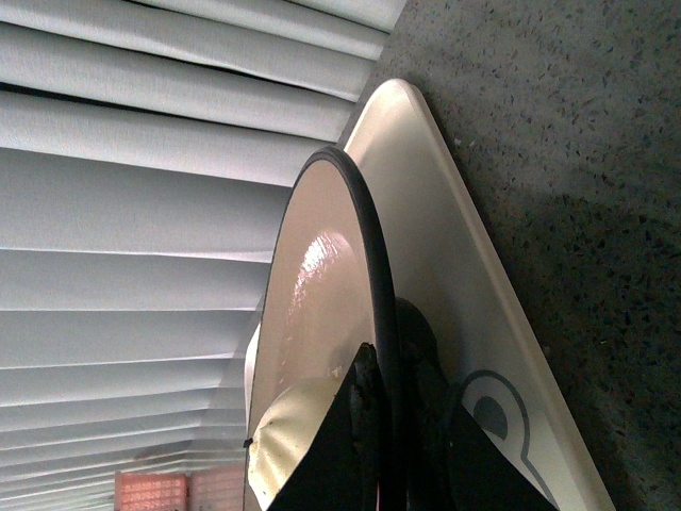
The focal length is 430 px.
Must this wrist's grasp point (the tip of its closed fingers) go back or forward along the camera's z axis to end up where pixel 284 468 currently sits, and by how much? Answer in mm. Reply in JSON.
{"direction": "forward", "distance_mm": 49}

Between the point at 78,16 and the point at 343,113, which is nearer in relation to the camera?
the point at 78,16

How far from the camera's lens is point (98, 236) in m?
0.358

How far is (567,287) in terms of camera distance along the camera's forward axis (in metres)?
0.127

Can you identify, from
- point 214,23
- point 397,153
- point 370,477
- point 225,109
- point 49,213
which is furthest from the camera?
point 49,213

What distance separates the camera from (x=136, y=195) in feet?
1.170

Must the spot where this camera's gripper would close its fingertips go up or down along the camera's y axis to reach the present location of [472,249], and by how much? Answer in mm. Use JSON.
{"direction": "up", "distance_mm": 26}

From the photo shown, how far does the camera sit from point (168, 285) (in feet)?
1.546

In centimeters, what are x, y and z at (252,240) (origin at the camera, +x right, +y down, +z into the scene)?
(-8.3, -1.9, 40.0)

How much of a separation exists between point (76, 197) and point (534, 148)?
34.6cm

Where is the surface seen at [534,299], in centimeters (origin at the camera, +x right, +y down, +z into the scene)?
(6.3, 1.3, 13.8)

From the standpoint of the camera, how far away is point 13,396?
62.8 centimetres

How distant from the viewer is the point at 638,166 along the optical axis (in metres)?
0.110

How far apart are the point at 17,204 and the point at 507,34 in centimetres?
36.4

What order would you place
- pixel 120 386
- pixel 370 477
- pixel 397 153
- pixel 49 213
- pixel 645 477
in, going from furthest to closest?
pixel 120 386 > pixel 49 213 > pixel 397 153 > pixel 645 477 > pixel 370 477

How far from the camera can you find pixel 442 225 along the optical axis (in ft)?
0.567

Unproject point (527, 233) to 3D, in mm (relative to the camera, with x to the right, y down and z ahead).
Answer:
(63, -9, 142)

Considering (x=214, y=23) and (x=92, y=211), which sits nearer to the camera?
(x=214, y=23)

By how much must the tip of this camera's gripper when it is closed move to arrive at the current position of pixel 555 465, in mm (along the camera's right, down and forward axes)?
(52, 35, 17)

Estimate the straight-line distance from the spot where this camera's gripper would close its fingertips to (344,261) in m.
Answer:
0.091

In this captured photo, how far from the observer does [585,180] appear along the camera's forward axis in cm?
12.3

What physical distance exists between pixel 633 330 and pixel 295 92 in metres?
0.240

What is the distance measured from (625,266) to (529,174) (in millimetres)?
45

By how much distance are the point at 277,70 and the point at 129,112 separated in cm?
10.5

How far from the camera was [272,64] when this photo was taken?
0.253 metres

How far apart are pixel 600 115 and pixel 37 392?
78.2cm

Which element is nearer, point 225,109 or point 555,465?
point 555,465
